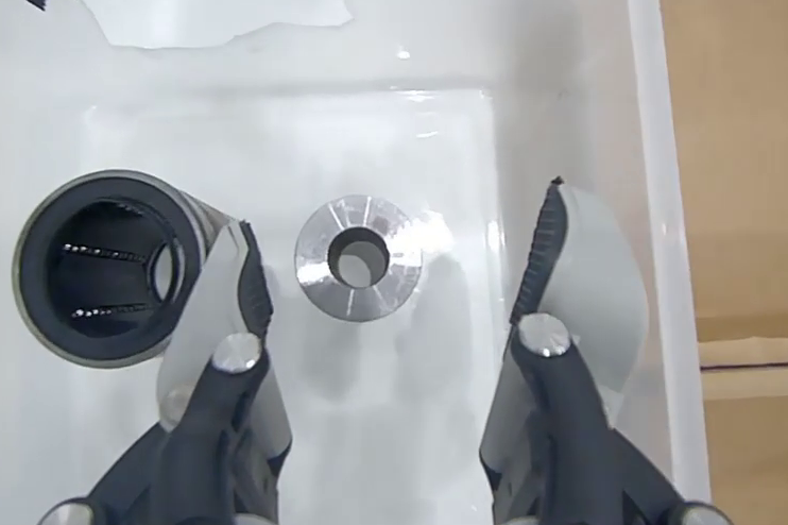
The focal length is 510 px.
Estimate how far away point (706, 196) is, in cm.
21.0
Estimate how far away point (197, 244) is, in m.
0.131
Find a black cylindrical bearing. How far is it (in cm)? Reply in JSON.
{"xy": [103, 275], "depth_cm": 15.2}
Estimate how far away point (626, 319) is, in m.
0.096
